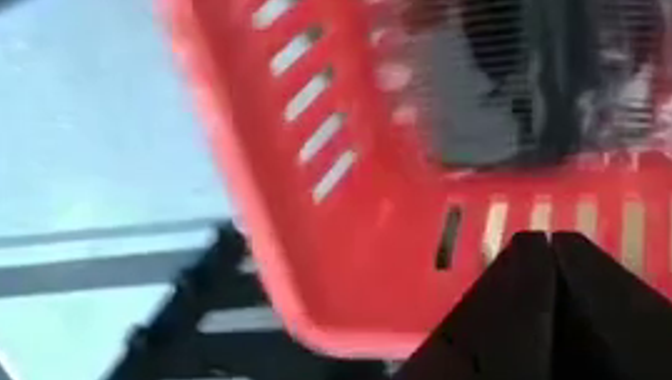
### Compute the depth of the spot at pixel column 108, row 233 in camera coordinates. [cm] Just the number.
143

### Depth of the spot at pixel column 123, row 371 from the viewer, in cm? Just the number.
37

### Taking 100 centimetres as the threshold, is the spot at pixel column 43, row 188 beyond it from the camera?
yes

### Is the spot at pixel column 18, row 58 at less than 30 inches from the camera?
no

